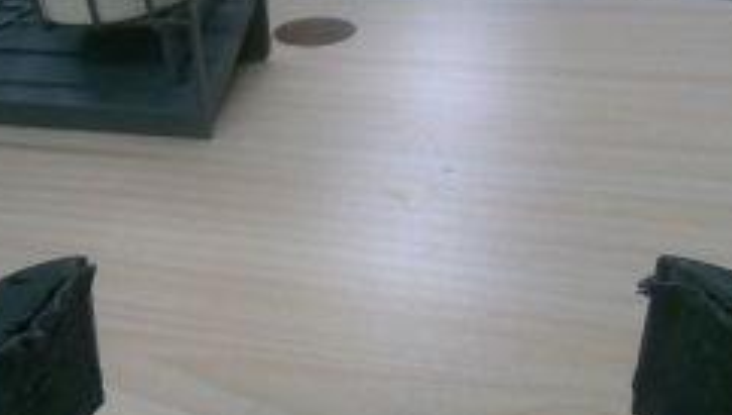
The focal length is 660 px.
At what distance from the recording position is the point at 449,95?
0.330 m

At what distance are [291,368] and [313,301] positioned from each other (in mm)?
28

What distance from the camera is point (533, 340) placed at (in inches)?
7.62

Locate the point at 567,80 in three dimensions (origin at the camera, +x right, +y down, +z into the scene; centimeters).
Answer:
(9.9, -6.3, 34.3)

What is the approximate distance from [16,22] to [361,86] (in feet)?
0.611

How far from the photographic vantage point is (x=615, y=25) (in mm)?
406

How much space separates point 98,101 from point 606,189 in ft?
0.730

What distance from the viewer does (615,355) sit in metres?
0.189

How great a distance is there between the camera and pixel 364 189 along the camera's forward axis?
0.852 feet

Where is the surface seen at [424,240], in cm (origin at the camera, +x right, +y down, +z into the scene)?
(2.0, 1.2, 23.2)

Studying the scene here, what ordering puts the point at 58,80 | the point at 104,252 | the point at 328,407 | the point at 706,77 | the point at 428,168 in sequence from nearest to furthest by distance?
the point at 328,407 → the point at 104,252 → the point at 428,168 → the point at 58,80 → the point at 706,77

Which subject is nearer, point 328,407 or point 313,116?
point 328,407

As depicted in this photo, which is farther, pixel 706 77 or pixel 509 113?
pixel 706 77

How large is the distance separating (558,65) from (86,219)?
0.816 ft

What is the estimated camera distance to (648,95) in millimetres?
326

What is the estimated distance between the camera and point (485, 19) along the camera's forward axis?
419 mm

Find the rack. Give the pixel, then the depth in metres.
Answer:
(13, 68), 0.316 metres

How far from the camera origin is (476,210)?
24.8 cm
